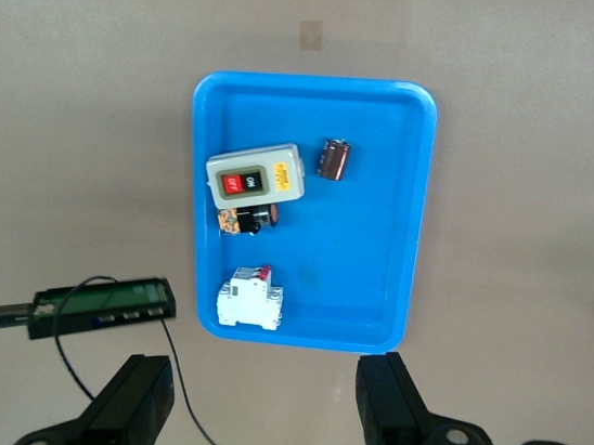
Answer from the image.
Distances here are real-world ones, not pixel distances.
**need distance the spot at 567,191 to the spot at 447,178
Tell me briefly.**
Looks like 5 inches.

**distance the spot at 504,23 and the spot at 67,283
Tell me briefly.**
25 inches or so.

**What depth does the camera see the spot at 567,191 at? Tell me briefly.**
Somewhere near 19 inches.

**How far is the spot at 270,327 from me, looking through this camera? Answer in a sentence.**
I'd say 21 inches.

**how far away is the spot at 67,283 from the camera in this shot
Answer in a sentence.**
It's about 23 inches away.

